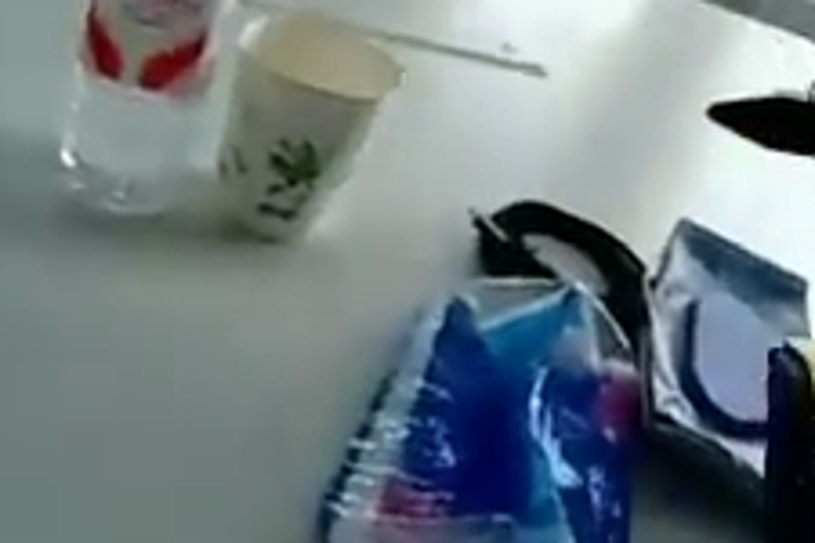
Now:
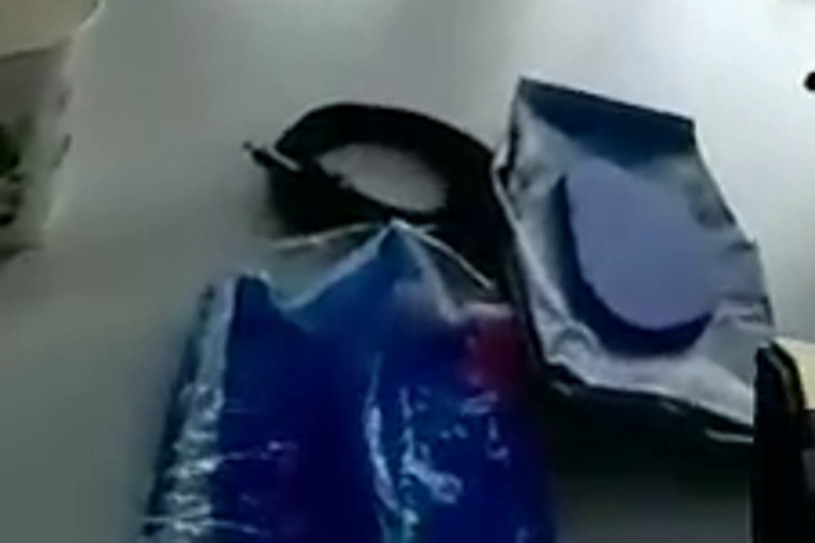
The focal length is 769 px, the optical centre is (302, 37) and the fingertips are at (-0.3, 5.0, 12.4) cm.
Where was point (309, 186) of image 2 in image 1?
[509, 254]
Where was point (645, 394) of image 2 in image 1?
[720, 446]
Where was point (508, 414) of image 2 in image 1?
[618, 443]
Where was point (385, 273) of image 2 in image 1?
[559, 318]
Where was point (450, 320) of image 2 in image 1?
[594, 367]
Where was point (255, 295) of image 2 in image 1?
[461, 313]
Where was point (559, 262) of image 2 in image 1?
[679, 355]
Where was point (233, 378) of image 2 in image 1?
[434, 365]
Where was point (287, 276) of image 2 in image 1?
[488, 305]
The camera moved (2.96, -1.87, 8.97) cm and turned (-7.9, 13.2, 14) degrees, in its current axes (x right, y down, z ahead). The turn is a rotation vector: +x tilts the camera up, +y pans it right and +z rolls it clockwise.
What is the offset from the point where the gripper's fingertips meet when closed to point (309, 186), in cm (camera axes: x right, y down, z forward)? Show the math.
Same point in image 1: (509, 254)
Lens distortion: too large to triangulate
Depth ~ 28.5 cm
Right of the camera = (x - centre x) * depth / focal length = (309 - 302) * 28.5 / 769 = 0.3 cm
Down from the camera = (y - centre y) * depth / focal length = (186 - 37) * 28.5 / 769 = 5.5 cm
From the fingertips = (right, down, depth) - fingertips = (0.3, 5.5, 28.5) - (-0.3, 5.0, 12.4) = (0.6, 0.5, 16.1) cm
Would the fingertips close on that exact spot? no
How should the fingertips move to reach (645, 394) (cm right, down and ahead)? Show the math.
Same point in image 1: (720, 446)
Lens distortion: too large to triangulate
Depth ~ 19.1 cm
Right of the camera ~ 10.0 cm
Down from the camera ~ 10.4 cm
From the fingertips = (right, down, depth) - fingertips = (10.0, 10.4, 19.1) - (-0.3, 5.0, 12.4) = (10.3, 5.4, 6.7) cm
Would the fingertips close on that exact spot? no
